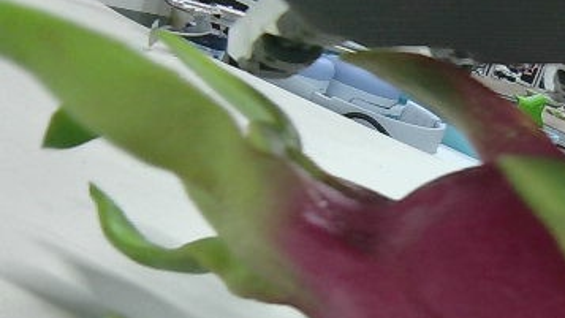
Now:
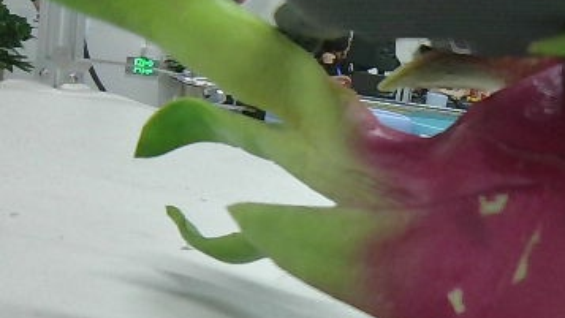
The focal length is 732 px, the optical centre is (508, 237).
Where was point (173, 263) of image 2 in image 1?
[91, 260]
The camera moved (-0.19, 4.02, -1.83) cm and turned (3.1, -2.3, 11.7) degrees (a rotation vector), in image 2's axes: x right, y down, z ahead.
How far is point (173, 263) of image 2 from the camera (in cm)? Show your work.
Same point in image 1: (91, 260)
Lens distortion: small
With the camera's turn undone = (91, 260) rotated by (-3.1, 2.3, -11.7) degrees = (143, 379)
Parallax in y = 379 - 263 = 116 px
Pixels from centre = 379 - 237 = 142 px
Depth = (focal length × move down - pixels from centre × move ahead) / parallax = (732 × 4.02 - 142 × (-1.83)) / 116 = (2942.64 - (-259.86)) / 116 = 3202.5 / 116 = 27.6 cm
